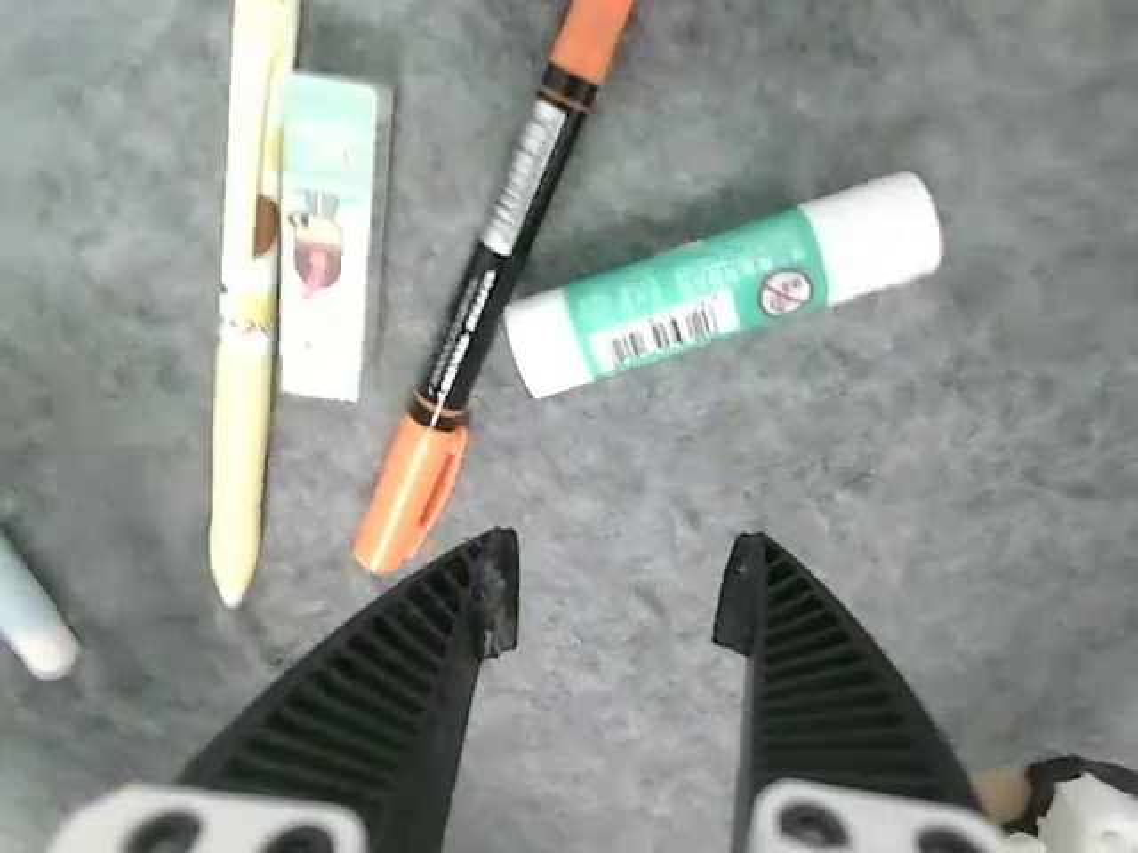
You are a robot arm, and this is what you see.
Q1. How much distance lies between the small mint-green block at (333, 233) and the glue stick at (721, 286), point to point?
(A) 72 mm
(B) 47 mm
A1. A

Q2. Actual length of the glue stick at (721, 286), please.
(A) 48 mm
(B) 81 mm
A2. B

Q3. What's the range from the camera to the yellow pen at (246, 302)?
(A) 159 mm
(B) 92 mm
A3. A

Q4. Width of the glue stick at (721, 286) please.
(A) 18 mm
(B) 36 mm
A4. A

